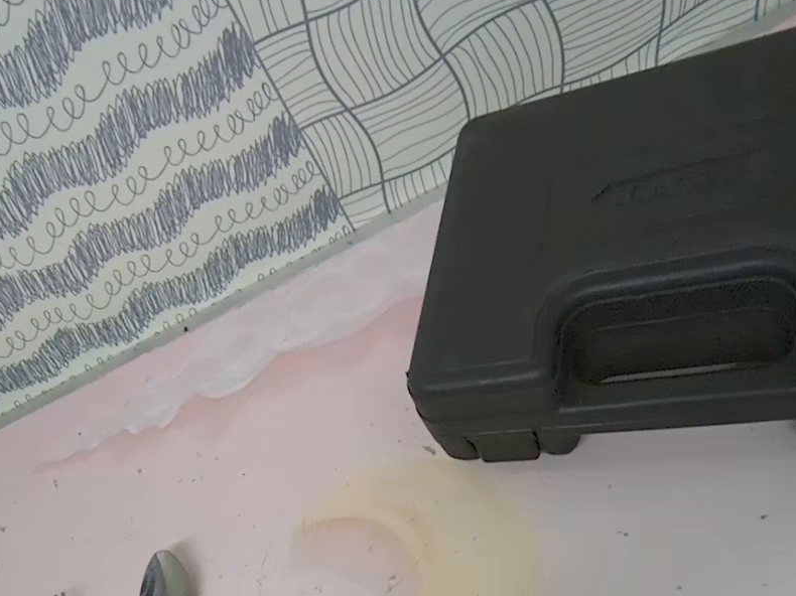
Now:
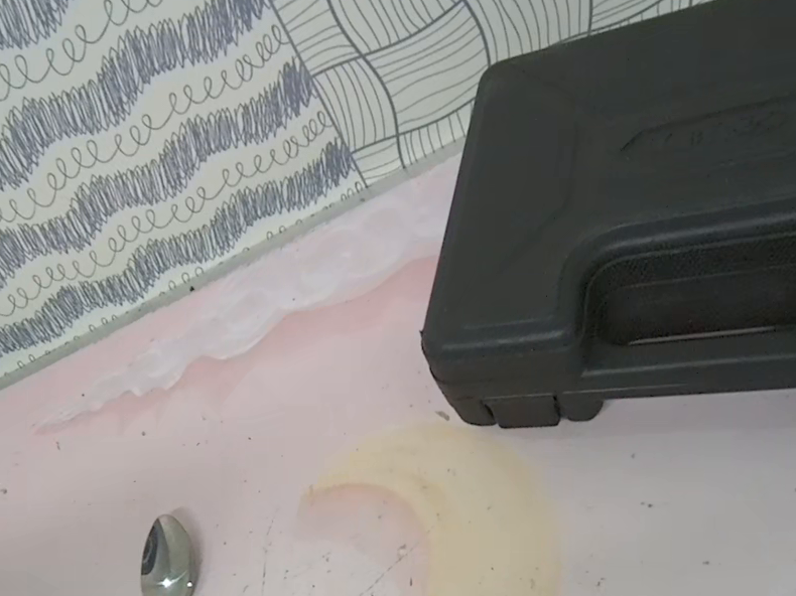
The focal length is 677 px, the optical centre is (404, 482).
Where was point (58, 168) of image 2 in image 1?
[57, 217]
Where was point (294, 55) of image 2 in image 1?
[283, 110]
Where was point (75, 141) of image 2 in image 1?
[73, 192]
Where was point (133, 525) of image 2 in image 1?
[131, 560]
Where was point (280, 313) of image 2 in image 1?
[272, 353]
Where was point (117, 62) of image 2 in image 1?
[114, 119]
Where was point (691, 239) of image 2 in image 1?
[657, 285]
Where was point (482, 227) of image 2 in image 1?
[462, 273]
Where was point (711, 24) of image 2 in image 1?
[672, 85]
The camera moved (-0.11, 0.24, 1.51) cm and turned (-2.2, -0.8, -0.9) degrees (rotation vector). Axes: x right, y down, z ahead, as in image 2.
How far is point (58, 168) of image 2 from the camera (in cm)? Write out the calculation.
Match in image 1: (57, 217)
Lens distortion: small, but non-square pixels can throw off triangulation
Estimated depth ~ 46.5 cm
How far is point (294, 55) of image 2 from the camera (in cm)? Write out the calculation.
Match in image 1: (283, 110)
Lens distortion: small, but non-square pixels can throw off triangulation
Estimated depth ~ 43.2 cm
